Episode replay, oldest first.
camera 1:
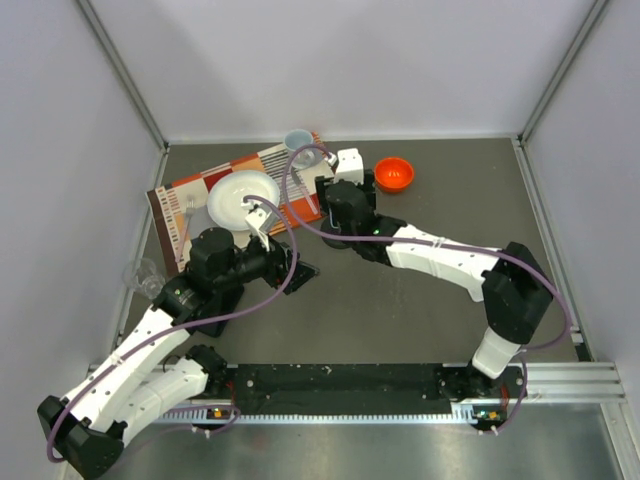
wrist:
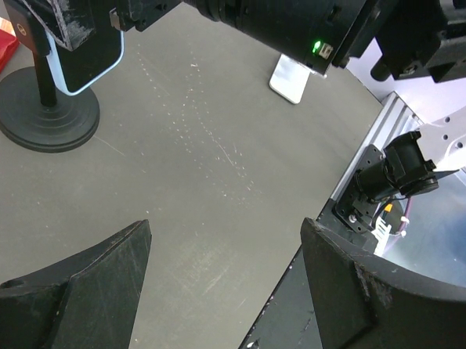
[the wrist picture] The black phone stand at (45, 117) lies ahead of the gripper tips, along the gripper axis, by 20.0 cm.
